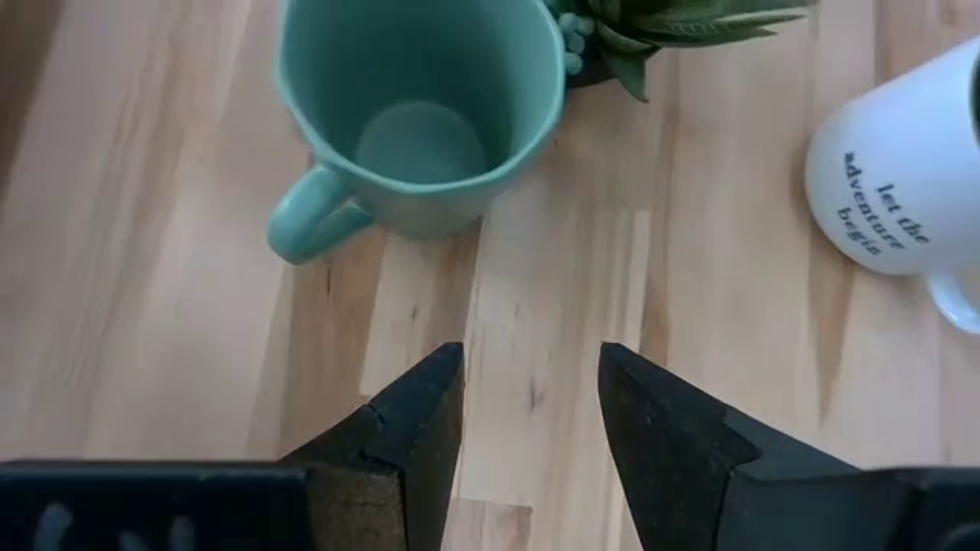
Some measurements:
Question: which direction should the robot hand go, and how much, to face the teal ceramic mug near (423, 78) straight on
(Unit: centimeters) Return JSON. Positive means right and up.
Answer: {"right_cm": -4.3, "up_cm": 6.5}

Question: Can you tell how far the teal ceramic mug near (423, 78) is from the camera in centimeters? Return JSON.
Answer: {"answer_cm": 22.7}

